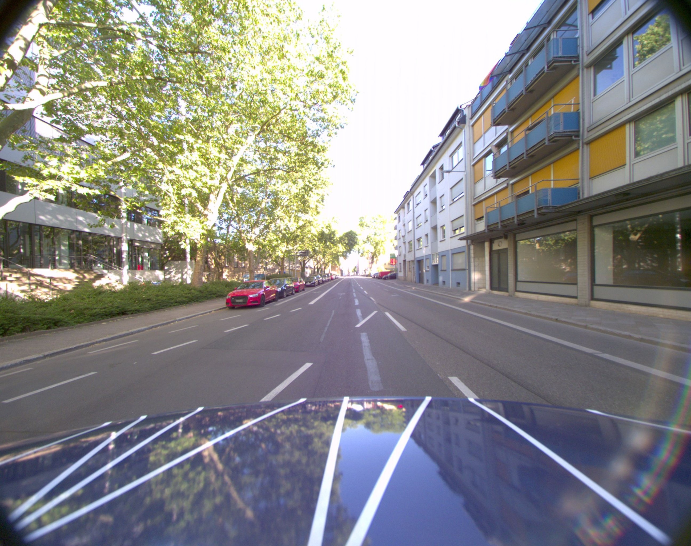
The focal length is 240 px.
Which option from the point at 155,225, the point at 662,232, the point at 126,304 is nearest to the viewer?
the point at 126,304

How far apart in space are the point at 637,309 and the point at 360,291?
16004mm

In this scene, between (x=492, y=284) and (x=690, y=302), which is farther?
(x=492, y=284)

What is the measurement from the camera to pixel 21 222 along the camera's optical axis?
1588 centimetres

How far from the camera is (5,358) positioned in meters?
5.38

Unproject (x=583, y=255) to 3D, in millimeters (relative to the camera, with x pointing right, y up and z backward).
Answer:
(8787, 756, -9002)

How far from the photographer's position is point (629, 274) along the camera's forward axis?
12.7 meters

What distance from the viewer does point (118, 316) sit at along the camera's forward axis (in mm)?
9367

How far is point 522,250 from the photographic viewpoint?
12772 mm

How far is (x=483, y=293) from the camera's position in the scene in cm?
1594

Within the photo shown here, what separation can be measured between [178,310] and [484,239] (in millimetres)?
18054

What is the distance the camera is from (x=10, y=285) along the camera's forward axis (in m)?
11.5

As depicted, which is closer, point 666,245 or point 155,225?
point 666,245

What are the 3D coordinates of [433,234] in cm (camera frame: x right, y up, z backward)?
(926, 442, -2602)

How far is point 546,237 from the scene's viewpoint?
424 inches

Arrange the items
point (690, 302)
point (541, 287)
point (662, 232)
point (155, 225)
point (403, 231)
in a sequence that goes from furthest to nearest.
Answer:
point (403, 231) → point (155, 225) → point (662, 232) → point (541, 287) → point (690, 302)

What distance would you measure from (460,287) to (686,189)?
44.5 ft

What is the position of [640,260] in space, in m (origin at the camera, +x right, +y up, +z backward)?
(15.32, 0.80, -12.67)

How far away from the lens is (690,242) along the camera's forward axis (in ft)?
49.1

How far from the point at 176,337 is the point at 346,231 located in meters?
46.7

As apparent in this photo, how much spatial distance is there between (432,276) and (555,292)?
51.6 feet

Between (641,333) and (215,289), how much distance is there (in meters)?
18.6

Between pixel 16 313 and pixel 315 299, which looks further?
pixel 315 299
